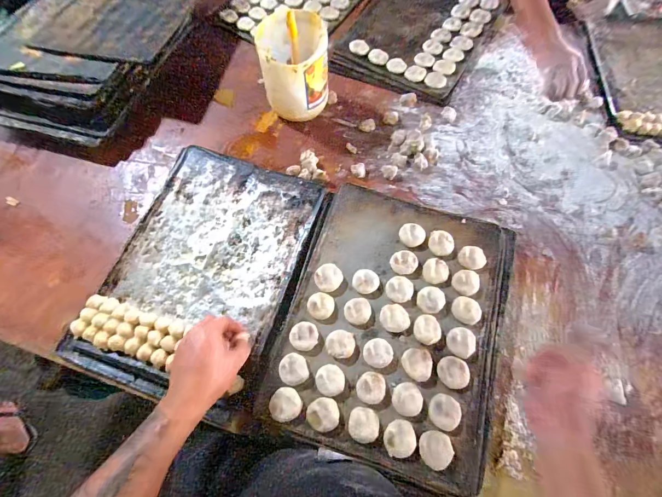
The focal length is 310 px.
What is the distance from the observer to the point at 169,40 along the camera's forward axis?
719 millimetres

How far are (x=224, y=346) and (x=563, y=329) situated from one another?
1.939 feet

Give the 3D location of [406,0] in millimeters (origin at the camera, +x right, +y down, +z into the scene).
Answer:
(209, -688, 865)

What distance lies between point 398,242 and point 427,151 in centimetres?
22.8

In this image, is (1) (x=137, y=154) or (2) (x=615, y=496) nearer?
(2) (x=615, y=496)

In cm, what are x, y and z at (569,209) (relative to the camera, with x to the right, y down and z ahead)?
(50.5, -8.3, 66.1)

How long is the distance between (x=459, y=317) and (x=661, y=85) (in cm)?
82.4

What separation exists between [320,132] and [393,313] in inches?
18.19

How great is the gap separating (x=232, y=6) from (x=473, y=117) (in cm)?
69.6

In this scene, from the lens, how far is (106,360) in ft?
1.763

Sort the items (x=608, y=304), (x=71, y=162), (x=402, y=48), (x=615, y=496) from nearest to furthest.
(x=615, y=496), (x=608, y=304), (x=71, y=162), (x=402, y=48)

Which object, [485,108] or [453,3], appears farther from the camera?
[453,3]

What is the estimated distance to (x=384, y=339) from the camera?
20.86 inches

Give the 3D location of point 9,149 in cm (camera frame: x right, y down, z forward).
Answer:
(-74.3, -22.8, 72.0)

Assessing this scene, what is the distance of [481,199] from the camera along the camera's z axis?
0.671 metres

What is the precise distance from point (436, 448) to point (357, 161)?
1.840 feet

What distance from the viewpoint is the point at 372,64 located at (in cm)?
78.3

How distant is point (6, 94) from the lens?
2.200 feet

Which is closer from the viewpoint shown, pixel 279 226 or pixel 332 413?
pixel 332 413

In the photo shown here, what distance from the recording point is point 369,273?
565 mm

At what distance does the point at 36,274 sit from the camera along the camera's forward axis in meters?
0.714

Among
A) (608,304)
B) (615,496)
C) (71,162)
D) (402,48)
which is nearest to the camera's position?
(615,496)

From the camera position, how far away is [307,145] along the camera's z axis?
735 millimetres
